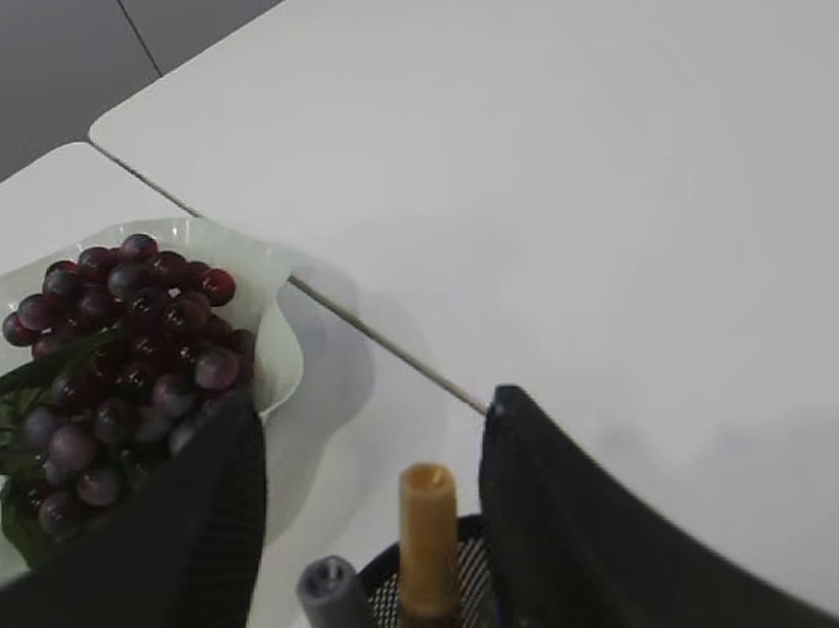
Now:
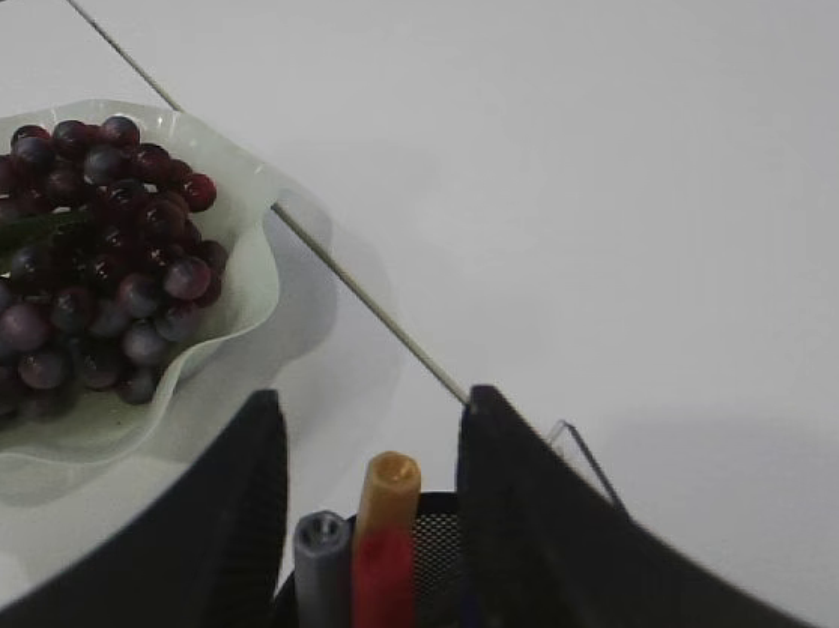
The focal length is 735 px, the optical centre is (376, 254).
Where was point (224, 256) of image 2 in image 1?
[253, 340]
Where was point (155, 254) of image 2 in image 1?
[184, 352]
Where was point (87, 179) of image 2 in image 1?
[117, 298]
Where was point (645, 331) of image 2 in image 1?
[686, 321]
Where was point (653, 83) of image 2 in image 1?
[645, 80]
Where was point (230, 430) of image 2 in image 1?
on the gripper
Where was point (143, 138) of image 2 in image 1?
[160, 249]
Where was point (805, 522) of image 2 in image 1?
out of view
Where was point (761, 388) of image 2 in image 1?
[820, 352]
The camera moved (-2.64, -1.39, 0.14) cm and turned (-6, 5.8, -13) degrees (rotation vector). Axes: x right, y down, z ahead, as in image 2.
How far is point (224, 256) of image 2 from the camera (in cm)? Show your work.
Match in image 1: (253, 340)
Lens distortion: small
Corrected for the turn = (253, 340) rotated by (6, -5.8, 13) degrees = (168, 225)
Disparity in x = 168 - 224 = -56 px
Pixels from centre = 168 - 376 = -208 px
Depth = (focal length × move right - pixels from centre × move ahead) / disparity = (735 × (-2.64) - (-208) × 0.14) / (-56) = (-1940.4 - (-29.12)) / (-56) = -1911.28 / (-56) = 34.1 cm
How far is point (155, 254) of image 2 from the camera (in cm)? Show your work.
Match in image 1: (184, 352)
Lens distortion: small
Corrected for the turn = (184, 352) rotated by (6, -5.8, 13) degrees = (95, 222)
Disparity in x = 95 - 155 = -60 px
Pixels from centre = 95 - 376 = -281 px
Depth = (focal length × move right - pixels from centre × move ahead) / disparity = (735 × (-2.64) - (-281) × 0.14) / (-60) = (-1940.4 - (-39.34)) / (-60) = -1901.06 / (-60) = 31.7 cm
